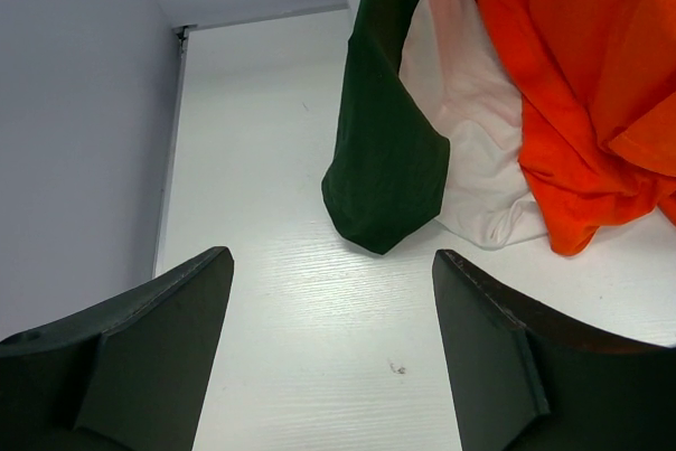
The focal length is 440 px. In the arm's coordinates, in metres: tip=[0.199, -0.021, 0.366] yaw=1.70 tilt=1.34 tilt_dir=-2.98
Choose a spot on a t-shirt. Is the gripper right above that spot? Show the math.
T-shirt: pixel (597, 87)
Going straight down, the gripper lands at: (379, 368)
Error right in the picture ≈ 0.247 m
Error up in the picture ≈ 0.270 m
Picture right, in the arm's axes = (cos(yaw), sin(yaw)) = (cos(1.70), sin(1.70)) = (-0.129, 0.992)
Picture up, in the arm's axes = (-sin(yaw), cos(yaw)) = (-0.992, -0.129)
Move = error right × picture right + error up × picture up = 0.247 × (-0.129, 0.992) + 0.270 × (-0.992, -0.129) = (-0.300, 0.210) m
Target = tip + move = (0.199, -0.021) + (-0.300, 0.210) = (-0.101, 0.189) m
Length of the move = √((-0.300)² + 0.210²) = 0.366 m
Lined up (within 0.02 m)? 0.366 ≥ 0.02, so no
